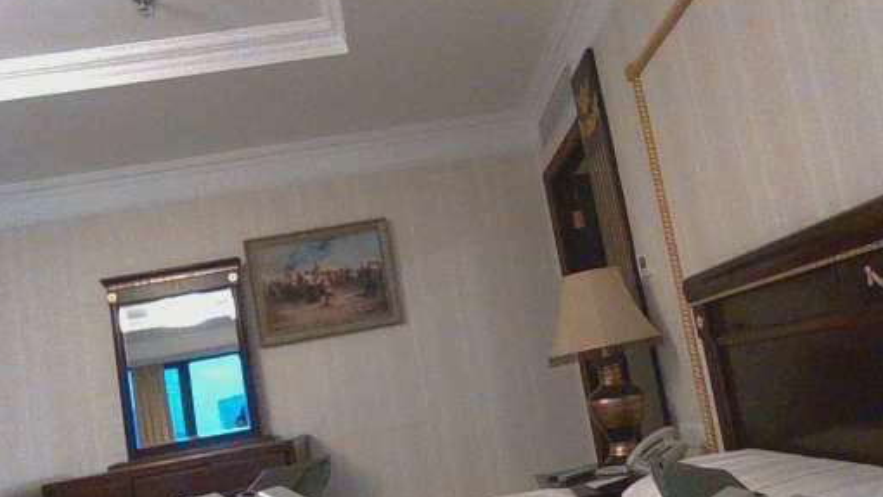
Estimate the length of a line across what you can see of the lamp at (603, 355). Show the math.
True span ≈ 58.0 cm
Edges: (594, 422), (616, 268)
Span in pixels = √((616 − 594)² + (422 − 268)²) = 156 px
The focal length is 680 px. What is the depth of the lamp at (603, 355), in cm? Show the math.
Distance from the camera = focal length × true span / span in pixels = 680 × 58.0 / 156 = 252.8 cm
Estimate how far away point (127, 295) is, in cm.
359.8
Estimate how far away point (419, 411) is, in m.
3.690
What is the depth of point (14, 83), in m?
2.733
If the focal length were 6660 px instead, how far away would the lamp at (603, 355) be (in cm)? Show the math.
Distance from the camera = focal length × true span / span in pixels = 6660 × 58.0 / 156 = 2476.2 cm
